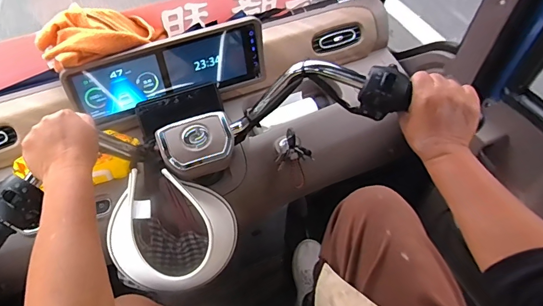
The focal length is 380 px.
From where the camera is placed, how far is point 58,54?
0.599 meters

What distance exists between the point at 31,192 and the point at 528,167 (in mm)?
752

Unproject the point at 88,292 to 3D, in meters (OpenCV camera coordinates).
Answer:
(-0.165, 0.125, 0.319)

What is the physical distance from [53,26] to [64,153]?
11.59 inches

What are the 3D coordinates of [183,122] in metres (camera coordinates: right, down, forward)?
(-0.154, -0.053, 0.656)

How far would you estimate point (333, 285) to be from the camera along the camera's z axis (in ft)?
2.196

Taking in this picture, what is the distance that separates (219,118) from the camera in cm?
67.3

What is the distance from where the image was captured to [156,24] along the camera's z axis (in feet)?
2.443

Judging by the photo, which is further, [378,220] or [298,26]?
[298,26]

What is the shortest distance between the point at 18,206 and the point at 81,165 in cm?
8.8

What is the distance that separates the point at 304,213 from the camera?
1040mm

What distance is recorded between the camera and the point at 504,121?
716 millimetres

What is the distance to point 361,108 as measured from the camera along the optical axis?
1.951 feet

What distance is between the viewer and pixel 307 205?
1.021m

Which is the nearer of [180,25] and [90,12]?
[90,12]

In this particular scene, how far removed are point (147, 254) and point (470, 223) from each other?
53.6 centimetres

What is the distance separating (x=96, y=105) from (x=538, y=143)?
74.0cm

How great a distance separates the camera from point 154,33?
712 mm

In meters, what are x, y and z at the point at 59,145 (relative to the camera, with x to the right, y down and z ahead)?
(-0.262, -0.010, 0.442)

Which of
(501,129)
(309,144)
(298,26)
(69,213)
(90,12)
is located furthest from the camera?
(309,144)

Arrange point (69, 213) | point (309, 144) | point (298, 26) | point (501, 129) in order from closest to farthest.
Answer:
point (69, 213)
point (501, 129)
point (298, 26)
point (309, 144)

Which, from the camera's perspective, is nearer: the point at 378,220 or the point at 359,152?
the point at 378,220

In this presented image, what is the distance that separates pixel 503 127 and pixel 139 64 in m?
0.638
